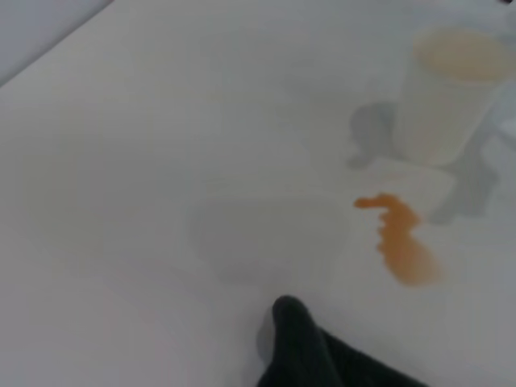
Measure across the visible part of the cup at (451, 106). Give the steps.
Actual size: about 9.8 cm
Opposite edges: (435, 165), (472, 31)
Size in pixels = sqrt((472 - 435)^2 + (165 - 31)^2) = 139 px
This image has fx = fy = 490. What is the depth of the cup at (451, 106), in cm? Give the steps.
Distance = focal length * actual size / size in pixels = 490 * 9.8 / 139 = 34.5 cm
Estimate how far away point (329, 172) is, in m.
0.359
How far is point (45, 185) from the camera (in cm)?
32.8
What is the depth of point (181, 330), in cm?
26.6
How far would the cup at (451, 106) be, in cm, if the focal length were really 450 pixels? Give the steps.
Distance = focal length * actual size / size in pixels = 450 * 9.8 / 139 = 31.7 cm
